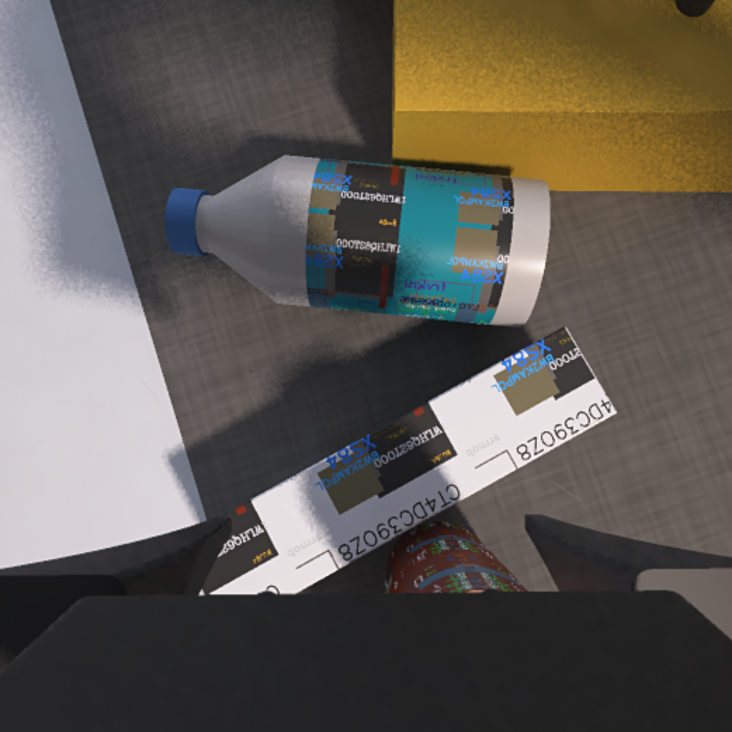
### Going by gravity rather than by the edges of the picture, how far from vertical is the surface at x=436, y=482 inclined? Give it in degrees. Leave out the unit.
90

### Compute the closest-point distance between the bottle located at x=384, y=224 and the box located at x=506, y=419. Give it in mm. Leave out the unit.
10

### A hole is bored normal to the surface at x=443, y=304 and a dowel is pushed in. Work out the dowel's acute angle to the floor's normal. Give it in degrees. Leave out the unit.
67

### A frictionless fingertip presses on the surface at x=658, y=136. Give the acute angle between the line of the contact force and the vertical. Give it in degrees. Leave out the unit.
90

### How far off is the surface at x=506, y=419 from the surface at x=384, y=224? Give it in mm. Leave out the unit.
96

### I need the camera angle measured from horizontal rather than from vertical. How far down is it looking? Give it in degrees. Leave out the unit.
83

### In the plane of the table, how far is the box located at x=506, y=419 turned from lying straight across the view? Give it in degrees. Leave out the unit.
29

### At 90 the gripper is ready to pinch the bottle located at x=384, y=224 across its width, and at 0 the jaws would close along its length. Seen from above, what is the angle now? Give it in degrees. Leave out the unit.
7

